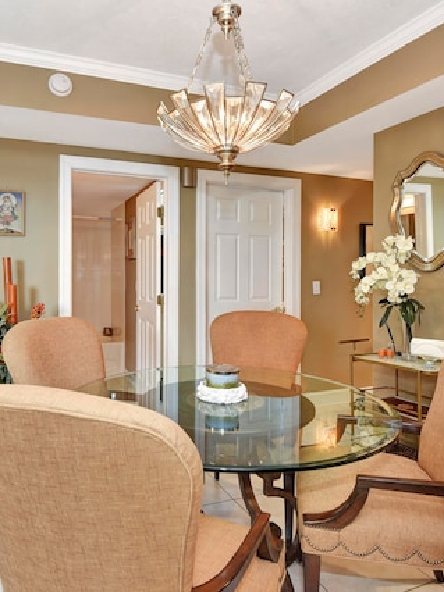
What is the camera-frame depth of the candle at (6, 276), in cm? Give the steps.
Edge pixels: (6, 256), (6, 301)
Real span parallel to the image plane ~ 30.8 cm
Span in pixels = 301 - 256 = 45 px
Focal length ~ 440 px
Depth = focal length * real span / span in pixels = 440 * 30.8 / 45 = 301.2 cm
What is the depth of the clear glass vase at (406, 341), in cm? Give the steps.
Edge pixels: (408, 323), (404, 357)
Real span parallel to the image plane ~ 21.3 cm
Span in pixels = sqrt((408 - 404)**2 + (357 - 323)**2) = 34 px
Depth = focal length * real span / span in pixels = 440 * 21.3 / 34 = 275.6 cm
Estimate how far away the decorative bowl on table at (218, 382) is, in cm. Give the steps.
Edge pixels: (195, 389), (247, 389)
Real span parallel to the image plane ~ 20.6 cm
Span in pixels = 247 - 195 = 52 px
Depth = focal length * real span / span in pixels = 440 * 20.6 / 52 = 174.3 cm
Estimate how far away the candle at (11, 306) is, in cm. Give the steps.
Edge pixels: (11, 282), (12, 324)
Real span parallel to the image plane ~ 27.6 cm
Span in pixels = sqrt((12 - 11)**2 + (324 - 282)**2) = 42 px
Depth = focal length * real span / span in pixels = 440 * 27.6 / 42 = 289.1 cm
